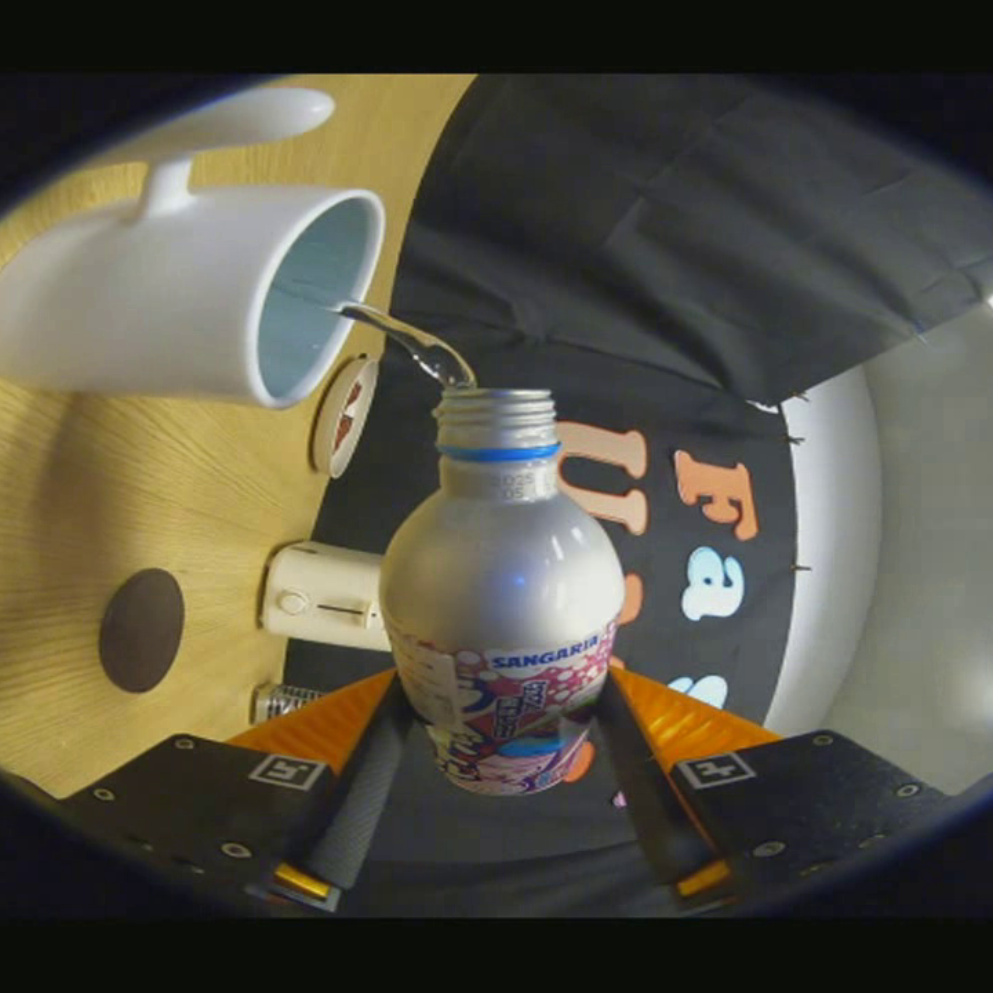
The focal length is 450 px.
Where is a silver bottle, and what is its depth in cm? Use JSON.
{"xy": [501, 567], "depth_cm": 9.6}
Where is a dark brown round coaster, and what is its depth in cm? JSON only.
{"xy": [145, 611], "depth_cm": 18.3}
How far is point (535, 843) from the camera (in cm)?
73.6
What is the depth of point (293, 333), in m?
0.119
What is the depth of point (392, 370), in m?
0.857
